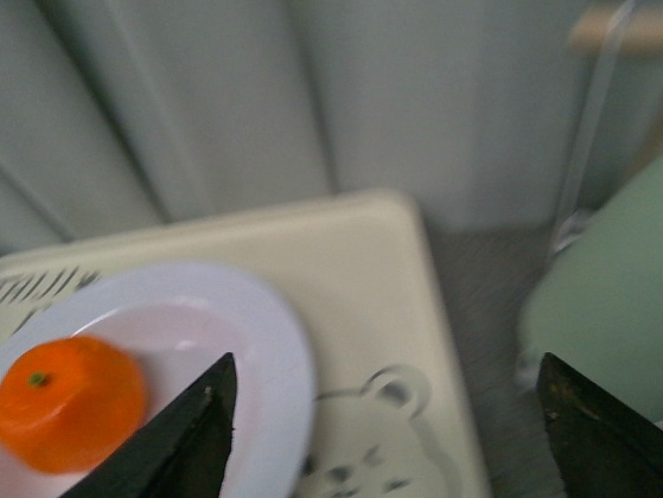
<question>In terms of depth, which comes first from the camera: the spot at (235, 385) or the spot at (452, 198)?</question>
<answer>the spot at (235, 385)</answer>
<question>In terms of depth, which comes first from the camera: the spot at (637, 470) or the spot at (425, 165)?</question>
<answer>the spot at (637, 470)</answer>
<question>What's the depth to the spot at (61, 179)?</question>
<answer>35.1 centimeters</answer>
<question>What's the z-distance of the spot at (350, 152) from the camera?</question>
<answer>34.9 centimeters</answer>
<question>Compute the depth of the spot at (415, 185) in camera coordinates.</question>
<answer>35.4 centimeters</answer>
